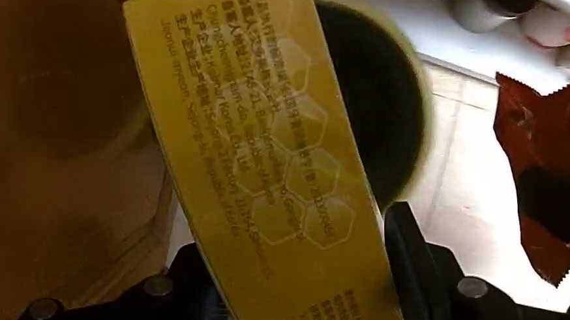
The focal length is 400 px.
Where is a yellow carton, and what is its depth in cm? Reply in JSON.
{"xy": [229, 44], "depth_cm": 8.2}
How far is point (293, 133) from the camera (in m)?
0.086
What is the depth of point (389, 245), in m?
0.100
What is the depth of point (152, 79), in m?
0.080
